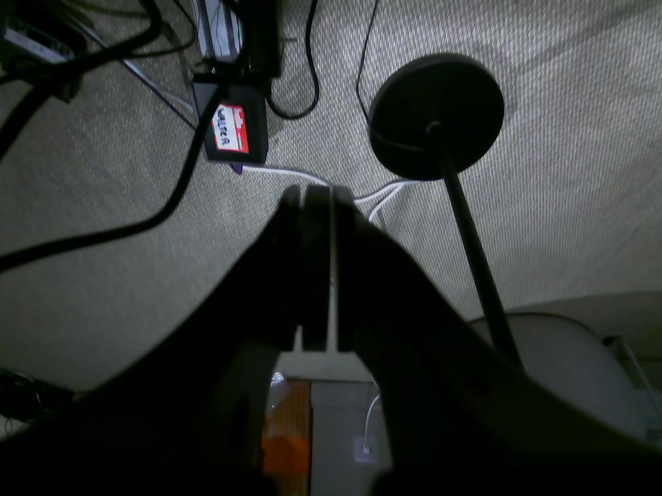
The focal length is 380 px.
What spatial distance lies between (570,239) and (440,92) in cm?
45.2

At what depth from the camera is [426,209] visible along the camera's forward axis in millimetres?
706

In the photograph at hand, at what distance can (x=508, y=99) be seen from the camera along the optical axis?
1.804 ft

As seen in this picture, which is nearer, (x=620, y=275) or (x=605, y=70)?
(x=605, y=70)

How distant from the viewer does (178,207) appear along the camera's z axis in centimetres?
69.5

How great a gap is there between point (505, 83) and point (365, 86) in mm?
195

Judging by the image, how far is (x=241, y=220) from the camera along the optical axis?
718mm

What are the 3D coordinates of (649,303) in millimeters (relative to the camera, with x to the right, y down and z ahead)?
(775, 135, 926)

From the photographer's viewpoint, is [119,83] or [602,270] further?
[602,270]

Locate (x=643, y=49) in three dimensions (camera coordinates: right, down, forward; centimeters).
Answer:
(41.3, -26.4, 50.2)

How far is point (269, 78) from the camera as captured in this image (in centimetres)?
49.3

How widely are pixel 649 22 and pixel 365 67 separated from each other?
0.358 meters

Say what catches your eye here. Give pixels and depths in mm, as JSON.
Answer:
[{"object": "red-white label", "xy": [230, 131], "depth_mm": 523}]

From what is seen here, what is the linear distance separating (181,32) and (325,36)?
18.3 cm

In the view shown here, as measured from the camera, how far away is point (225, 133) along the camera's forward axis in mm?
525

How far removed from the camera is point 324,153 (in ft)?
2.031

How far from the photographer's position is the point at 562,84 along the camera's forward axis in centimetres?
53.6

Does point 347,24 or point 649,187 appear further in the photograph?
point 649,187
